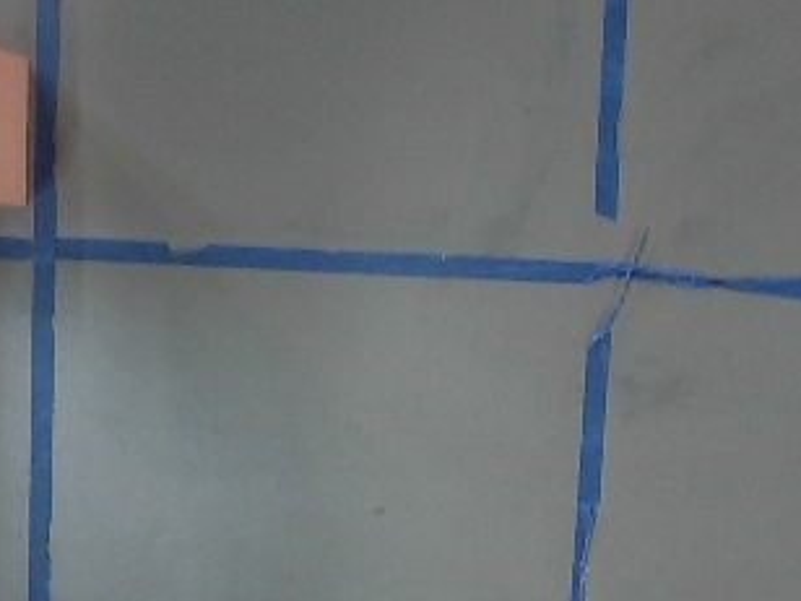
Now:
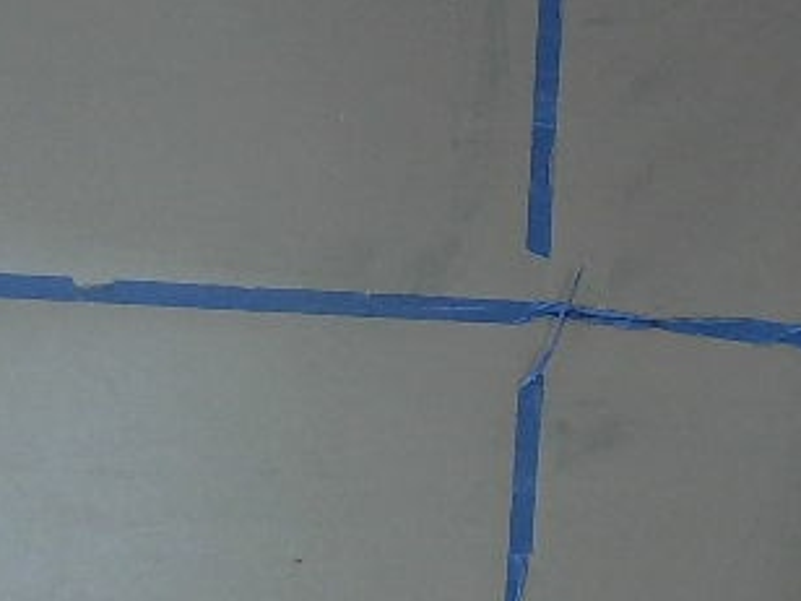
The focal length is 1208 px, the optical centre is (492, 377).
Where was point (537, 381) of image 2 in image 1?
[604, 338]
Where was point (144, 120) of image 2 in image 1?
[234, 95]
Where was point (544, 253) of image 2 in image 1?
[612, 216]
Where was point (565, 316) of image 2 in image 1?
[632, 276]
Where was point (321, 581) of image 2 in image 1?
[400, 529]
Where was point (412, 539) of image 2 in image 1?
[486, 490]
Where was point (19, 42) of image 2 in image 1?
[117, 23]
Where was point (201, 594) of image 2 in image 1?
[288, 541]
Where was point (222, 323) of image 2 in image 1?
[307, 286]
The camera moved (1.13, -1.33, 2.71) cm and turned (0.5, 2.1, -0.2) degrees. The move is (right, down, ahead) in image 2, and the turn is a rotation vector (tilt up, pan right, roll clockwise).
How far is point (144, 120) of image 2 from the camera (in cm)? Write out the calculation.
Same point in image 1: (234, 95)
Lens distortion: small
Corrected for the turn = (234, 95) rotated by (-0.5, -2.1, 0.2) degrees = (189, 103)
Shift in x = 189 - 144 = 45 px
Pixels from centre = 189 - 492 = -303 px
Depth = (focal length * move right - pixels from centre * move ahead) / shift = (1208 * 1.13 - (-303) * 2.71) / 45 = (1365.04 - (-821.13)) / 45 = 2186.17 / 45 = 48.6 cm
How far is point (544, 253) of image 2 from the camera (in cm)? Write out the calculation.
Same point in image 1: (612, 216)
Lens distortion: small
Corrected for the turn = (612, 216) rotated by (-0.5, -2.1, 0.2) degrees = (568, 228)
Shift in y = 228 - 253 = -25 px
Pixels from centre = 228 - 377 = -149 px
Depth = (focal length * move down - pixels from centre * move ahead) / shift = (1208 * (-1.33) - (-149) * 2.71) / (-25) = (-1606.64 - (-403.79)) / (-25) = -1202.85 / (-25) = 48.1 cm
